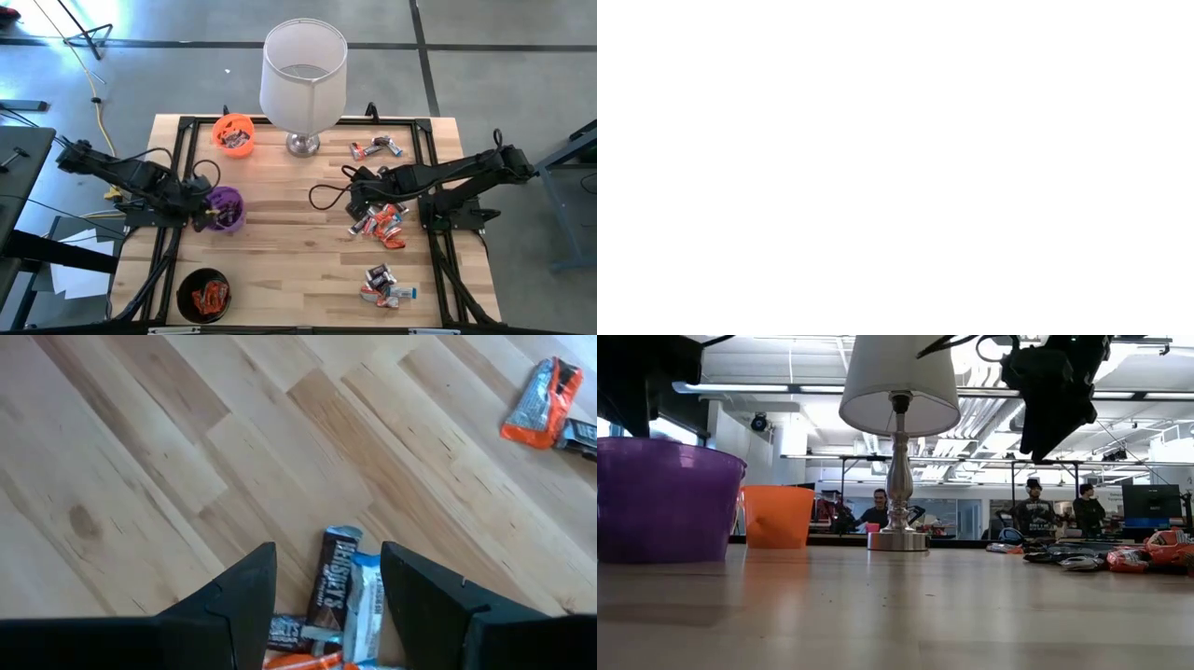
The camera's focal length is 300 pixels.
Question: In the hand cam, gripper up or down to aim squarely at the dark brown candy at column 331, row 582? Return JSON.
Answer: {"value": "down"}

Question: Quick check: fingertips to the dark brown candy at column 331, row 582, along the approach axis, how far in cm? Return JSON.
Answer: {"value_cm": 10}

